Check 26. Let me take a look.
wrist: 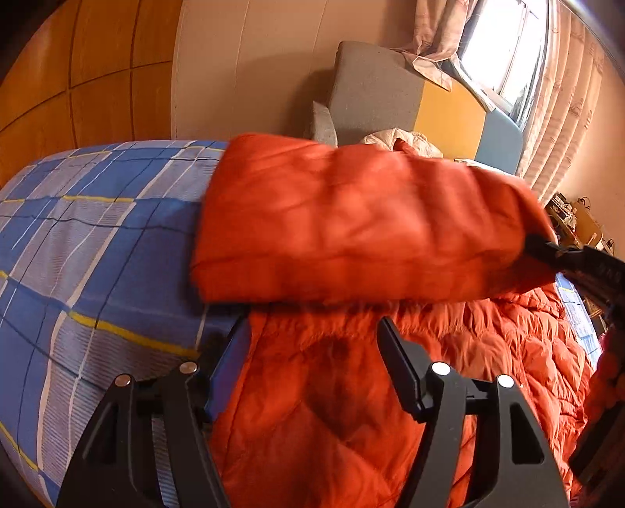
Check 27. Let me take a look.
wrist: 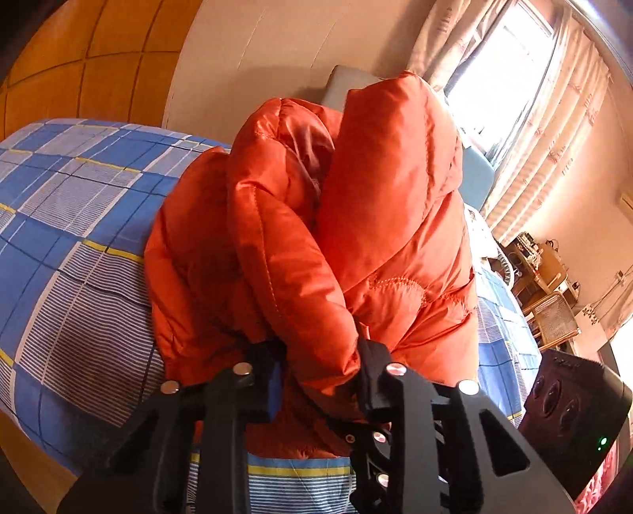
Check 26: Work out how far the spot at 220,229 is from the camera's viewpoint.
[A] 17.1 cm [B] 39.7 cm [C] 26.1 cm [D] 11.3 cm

D

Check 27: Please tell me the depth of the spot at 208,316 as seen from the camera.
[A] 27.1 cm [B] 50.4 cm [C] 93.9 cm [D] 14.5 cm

D

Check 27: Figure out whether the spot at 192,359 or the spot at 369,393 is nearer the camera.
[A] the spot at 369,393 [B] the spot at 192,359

A

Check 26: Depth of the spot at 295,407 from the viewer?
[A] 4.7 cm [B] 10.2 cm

B

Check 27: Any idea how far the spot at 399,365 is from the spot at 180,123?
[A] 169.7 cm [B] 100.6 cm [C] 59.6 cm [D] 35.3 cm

A

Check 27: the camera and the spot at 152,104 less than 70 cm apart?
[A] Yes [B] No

B

